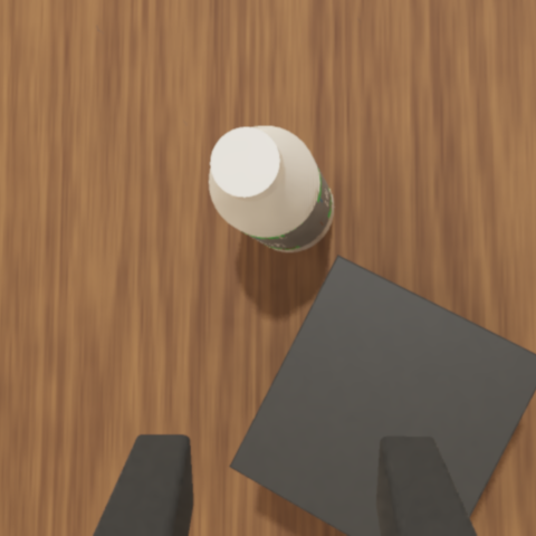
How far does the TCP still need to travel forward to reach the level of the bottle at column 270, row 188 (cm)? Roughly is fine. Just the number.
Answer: 23
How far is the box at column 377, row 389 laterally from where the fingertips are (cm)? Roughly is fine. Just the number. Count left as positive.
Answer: -4
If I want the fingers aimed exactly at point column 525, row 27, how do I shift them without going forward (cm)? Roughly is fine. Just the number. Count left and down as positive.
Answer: (-14, -2)
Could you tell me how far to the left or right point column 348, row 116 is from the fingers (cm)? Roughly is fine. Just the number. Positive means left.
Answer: -4
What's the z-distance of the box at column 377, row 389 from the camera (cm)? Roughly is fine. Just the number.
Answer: 34
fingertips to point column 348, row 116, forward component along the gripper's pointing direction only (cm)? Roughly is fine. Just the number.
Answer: 37
